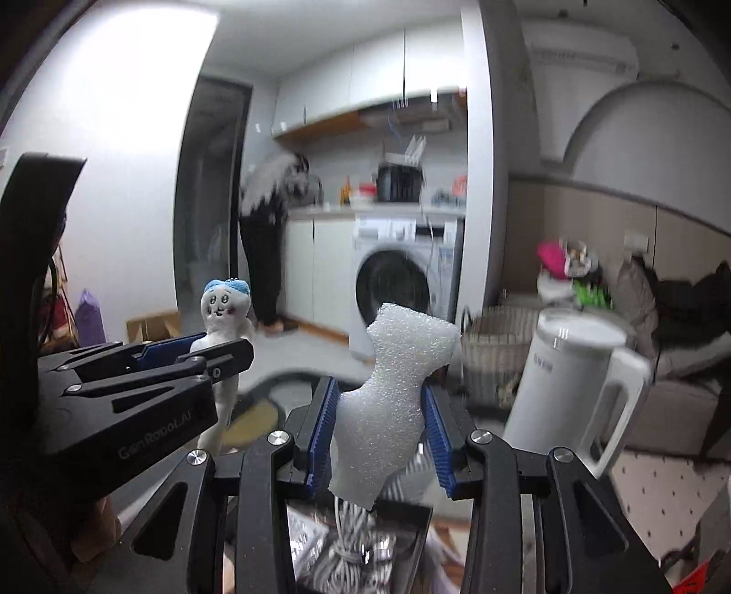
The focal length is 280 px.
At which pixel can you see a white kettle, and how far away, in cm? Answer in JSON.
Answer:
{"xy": [567, 389], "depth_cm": 26.1}

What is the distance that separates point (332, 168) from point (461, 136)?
1.152 meters

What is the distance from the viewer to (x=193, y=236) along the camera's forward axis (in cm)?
186.8

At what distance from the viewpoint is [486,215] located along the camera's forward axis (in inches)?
45.21

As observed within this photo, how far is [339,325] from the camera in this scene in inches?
72.50

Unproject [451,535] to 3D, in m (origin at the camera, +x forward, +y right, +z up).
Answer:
(0.236, 0.081, -0.246)

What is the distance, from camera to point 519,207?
1.492 m

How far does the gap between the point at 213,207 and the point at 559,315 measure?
246.3 centimetres

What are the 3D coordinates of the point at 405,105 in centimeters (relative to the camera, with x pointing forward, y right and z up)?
(138.7, 16.9, 132.0)

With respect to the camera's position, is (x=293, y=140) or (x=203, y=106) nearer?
(x=203, y=106)

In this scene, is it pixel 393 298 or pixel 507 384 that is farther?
pixel 393 298

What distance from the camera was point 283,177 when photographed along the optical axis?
1.675m

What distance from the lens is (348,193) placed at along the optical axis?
6.525ft

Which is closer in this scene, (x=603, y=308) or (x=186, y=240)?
(x=603, y=308)

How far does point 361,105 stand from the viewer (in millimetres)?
1513

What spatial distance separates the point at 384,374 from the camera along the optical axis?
0.386 ft

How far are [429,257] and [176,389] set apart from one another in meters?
1.283

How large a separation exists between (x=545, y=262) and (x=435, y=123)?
1.217 meters
